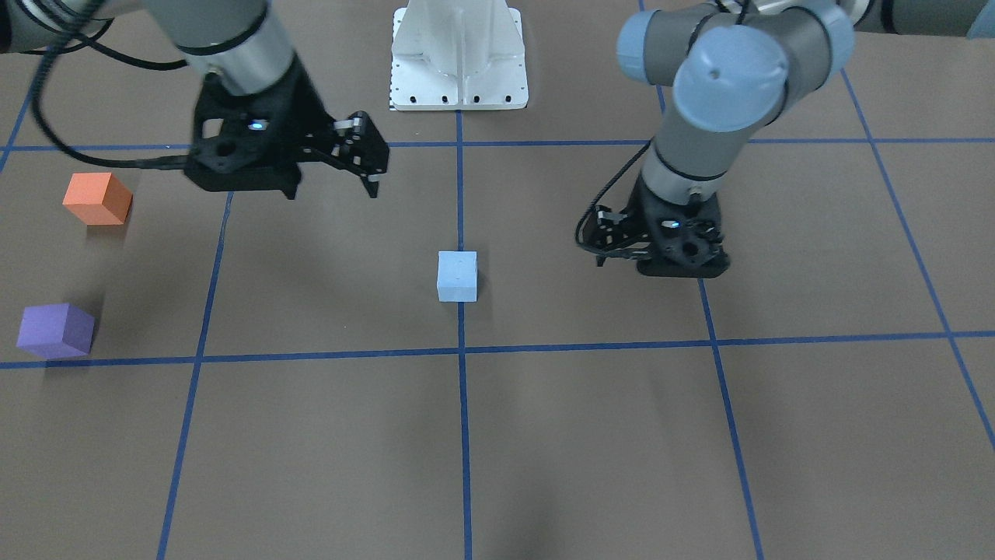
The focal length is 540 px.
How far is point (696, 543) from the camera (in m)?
0.73
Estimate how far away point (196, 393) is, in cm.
78.7
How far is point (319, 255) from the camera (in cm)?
89.0
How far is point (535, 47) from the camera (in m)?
1.11
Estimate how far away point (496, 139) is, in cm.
101.0
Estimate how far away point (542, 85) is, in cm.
106.6
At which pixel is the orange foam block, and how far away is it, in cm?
(96, 198), 84.1 cm
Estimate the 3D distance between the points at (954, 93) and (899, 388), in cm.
70.8
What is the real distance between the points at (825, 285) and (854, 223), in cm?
15.1
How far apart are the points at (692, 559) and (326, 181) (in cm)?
82.6
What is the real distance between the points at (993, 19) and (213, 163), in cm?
83.8
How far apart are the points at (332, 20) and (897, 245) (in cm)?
117.5
